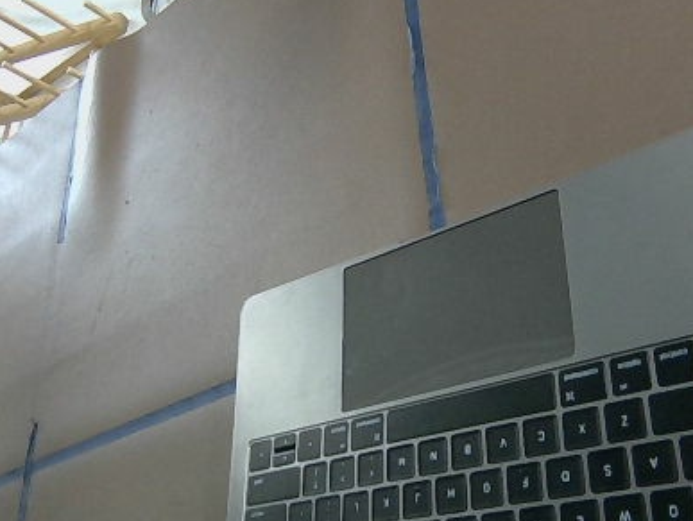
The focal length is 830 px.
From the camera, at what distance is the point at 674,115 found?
1.231ft

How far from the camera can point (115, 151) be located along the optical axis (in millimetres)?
743

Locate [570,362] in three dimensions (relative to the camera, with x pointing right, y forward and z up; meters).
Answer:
(0.097, 0.355, -0.044)

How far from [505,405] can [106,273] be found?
41.0 centimetres

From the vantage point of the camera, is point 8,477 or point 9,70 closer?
point 8,477

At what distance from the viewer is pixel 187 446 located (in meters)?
0.526

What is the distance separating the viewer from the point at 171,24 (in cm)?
75.9

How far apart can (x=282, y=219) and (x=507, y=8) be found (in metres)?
0.191

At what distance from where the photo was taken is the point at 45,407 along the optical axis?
66.6cm

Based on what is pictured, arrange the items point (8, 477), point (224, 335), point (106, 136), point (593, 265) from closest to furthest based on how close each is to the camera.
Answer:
point (593, 265)
point (224, 335)
point (8, 477)
point (106, 136)

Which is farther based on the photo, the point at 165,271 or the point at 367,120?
the point at 165,271

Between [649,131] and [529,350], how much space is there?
0.116m

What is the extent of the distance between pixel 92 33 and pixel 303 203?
2.212 ft

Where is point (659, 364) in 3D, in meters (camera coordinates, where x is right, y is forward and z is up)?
(0.125, 0.327, -0.042)

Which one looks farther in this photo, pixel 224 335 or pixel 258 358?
pixel 224 335

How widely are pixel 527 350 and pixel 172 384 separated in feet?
0.911

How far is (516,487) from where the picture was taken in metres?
0.350

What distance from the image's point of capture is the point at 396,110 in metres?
0.507

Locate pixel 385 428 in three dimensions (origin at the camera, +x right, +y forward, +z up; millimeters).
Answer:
(20, 411, -84)

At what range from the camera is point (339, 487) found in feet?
1.367

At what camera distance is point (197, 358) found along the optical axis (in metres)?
0.553

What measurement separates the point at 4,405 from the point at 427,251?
0.454 meters

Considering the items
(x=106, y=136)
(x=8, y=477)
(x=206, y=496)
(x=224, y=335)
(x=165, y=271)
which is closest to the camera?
(x=206, y=496)
